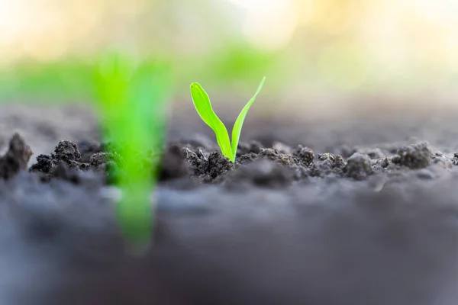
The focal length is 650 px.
The camera is separated from the thin green blade @ (x=241, y=120) by 321 mm.
Tip to tip, the thin green blade @ (x=241, y=120) measures about 45 mm.
